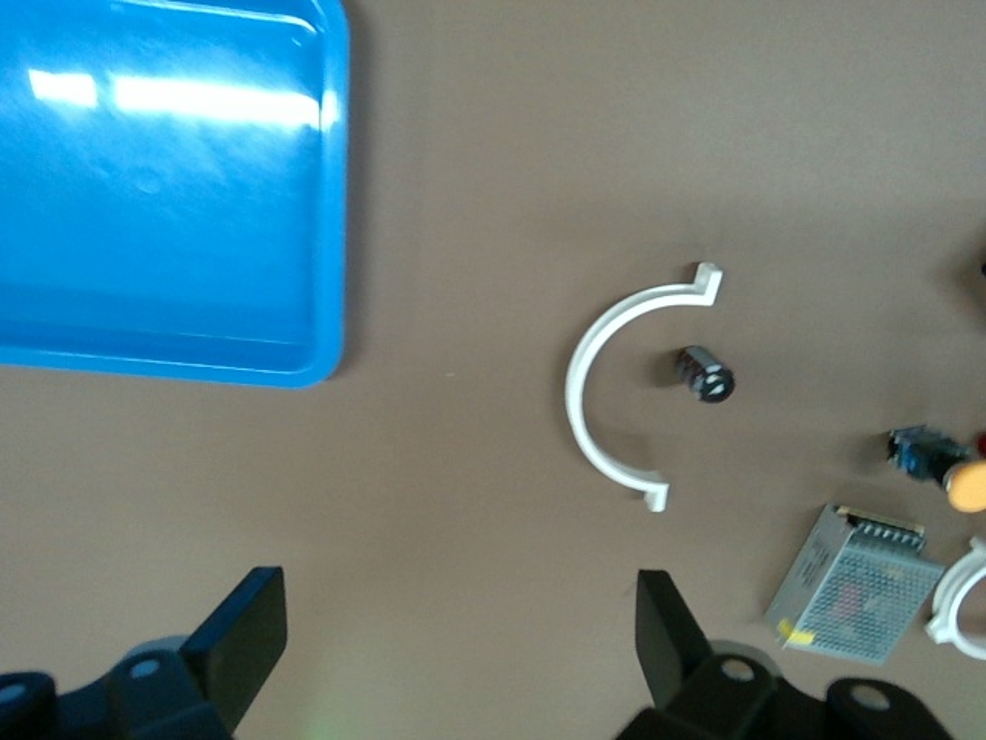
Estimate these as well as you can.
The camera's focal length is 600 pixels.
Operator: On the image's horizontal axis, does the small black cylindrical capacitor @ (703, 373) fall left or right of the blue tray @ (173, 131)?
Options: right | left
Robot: right
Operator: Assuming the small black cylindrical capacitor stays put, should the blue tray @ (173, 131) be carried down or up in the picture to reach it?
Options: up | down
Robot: down
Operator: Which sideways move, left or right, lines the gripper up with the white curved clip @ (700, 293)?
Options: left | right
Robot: right
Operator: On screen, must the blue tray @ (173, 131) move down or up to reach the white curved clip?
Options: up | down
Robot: down
